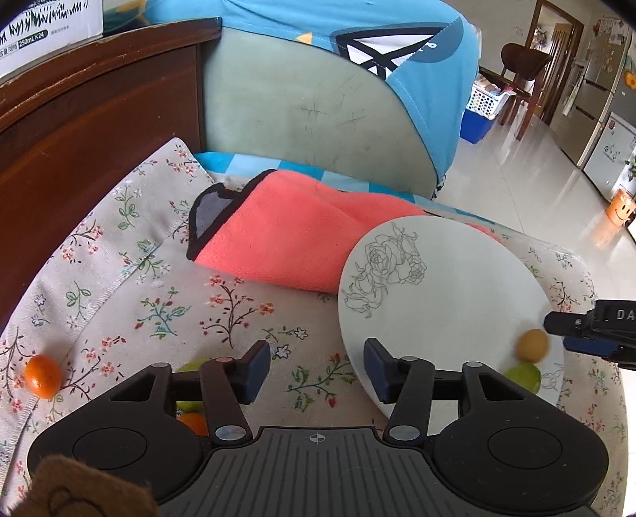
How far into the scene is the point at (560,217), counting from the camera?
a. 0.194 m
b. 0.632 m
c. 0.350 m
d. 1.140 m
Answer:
d
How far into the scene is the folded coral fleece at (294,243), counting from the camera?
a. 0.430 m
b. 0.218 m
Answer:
b
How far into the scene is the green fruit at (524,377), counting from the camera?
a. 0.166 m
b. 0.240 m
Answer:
a
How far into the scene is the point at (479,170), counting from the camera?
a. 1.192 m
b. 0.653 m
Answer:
a
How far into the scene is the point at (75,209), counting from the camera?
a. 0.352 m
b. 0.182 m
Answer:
b
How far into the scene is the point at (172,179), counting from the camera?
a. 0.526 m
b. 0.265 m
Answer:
b
